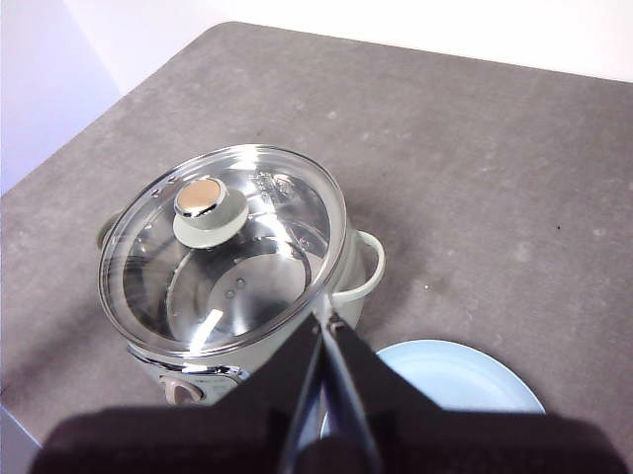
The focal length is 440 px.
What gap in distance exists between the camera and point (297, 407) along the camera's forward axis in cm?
8.1

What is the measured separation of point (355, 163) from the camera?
0.590 metres

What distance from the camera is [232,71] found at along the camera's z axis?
79.2 centimetres

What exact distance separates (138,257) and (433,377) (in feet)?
0.952

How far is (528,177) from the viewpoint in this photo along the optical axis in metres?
0.532

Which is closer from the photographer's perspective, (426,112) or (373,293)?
(373,293)

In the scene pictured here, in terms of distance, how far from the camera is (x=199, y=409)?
5.8cm

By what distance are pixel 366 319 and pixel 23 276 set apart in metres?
0.452

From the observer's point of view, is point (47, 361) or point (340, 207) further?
point (47, 361)

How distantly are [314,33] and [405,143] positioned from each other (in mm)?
338

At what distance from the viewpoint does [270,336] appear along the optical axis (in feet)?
1.039

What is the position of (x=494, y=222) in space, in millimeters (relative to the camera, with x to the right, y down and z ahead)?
(189, -14, 499)

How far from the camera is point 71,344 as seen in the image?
0.506 m

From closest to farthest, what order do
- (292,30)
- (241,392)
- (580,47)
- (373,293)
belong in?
(241,392), (373,293), (580,47), (292,30)

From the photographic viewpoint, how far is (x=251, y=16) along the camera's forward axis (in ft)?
2.663

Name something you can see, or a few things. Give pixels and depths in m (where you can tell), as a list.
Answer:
- plate (445, 380): 0.405 m
- lid (222, 248)

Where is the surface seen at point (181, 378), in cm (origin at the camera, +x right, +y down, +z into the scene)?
(-10.9, 11.0, 34.1)

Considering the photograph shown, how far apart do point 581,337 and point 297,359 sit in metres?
0.400
